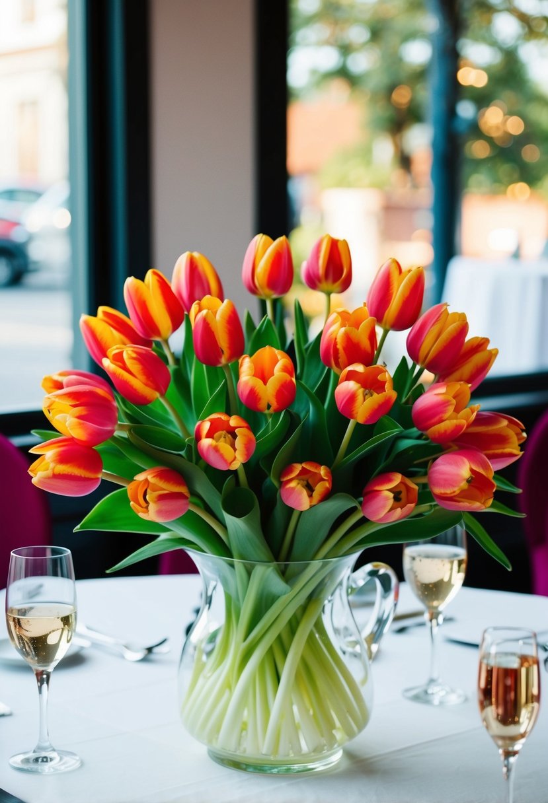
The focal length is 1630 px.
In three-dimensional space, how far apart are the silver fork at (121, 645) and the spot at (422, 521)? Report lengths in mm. Looks like 454 millimetres.
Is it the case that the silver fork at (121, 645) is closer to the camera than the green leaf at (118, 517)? No.
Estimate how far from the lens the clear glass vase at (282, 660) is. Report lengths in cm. It's roughly 144.0 centimetres from the lens.
